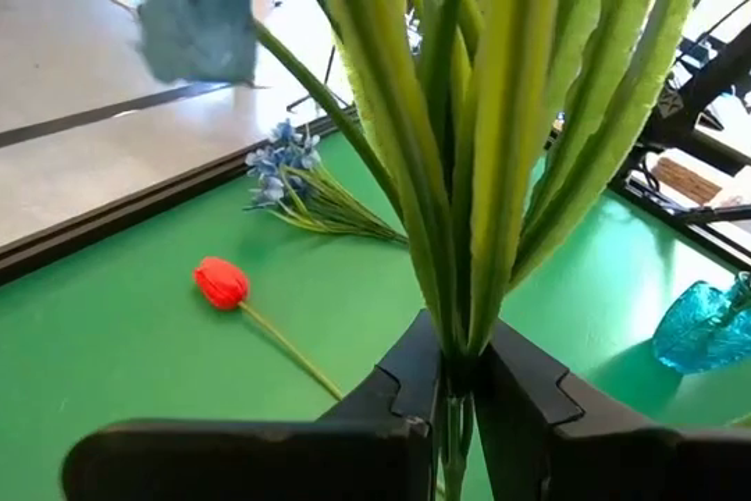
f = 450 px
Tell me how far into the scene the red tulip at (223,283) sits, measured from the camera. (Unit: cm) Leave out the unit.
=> 37.6
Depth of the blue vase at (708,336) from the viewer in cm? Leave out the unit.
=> 49.6
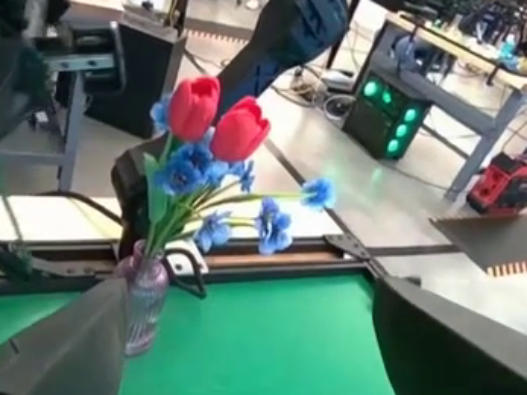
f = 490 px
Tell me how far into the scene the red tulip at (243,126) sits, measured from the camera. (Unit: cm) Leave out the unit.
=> 32.6
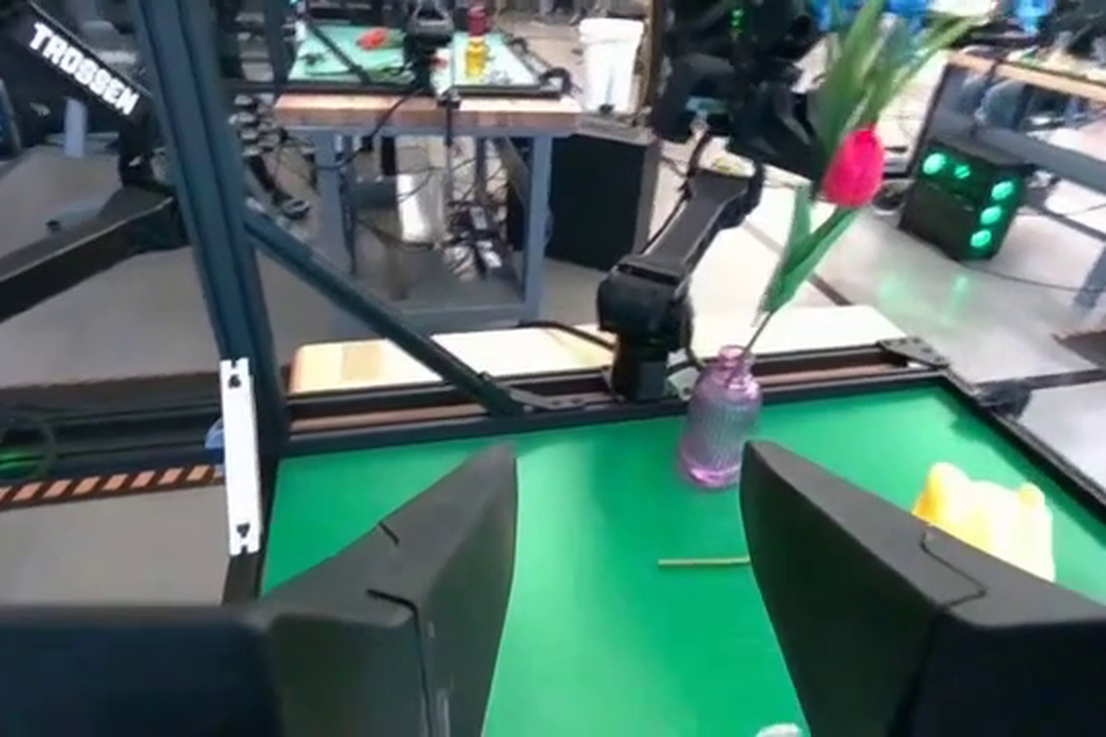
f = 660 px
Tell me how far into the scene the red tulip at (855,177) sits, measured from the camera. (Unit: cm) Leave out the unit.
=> 47.2
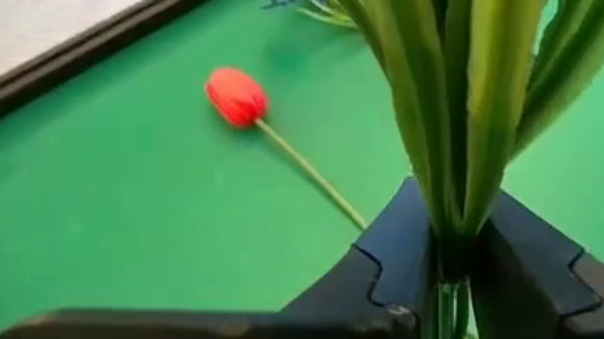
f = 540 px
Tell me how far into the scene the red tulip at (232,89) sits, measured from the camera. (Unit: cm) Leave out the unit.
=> 38.8
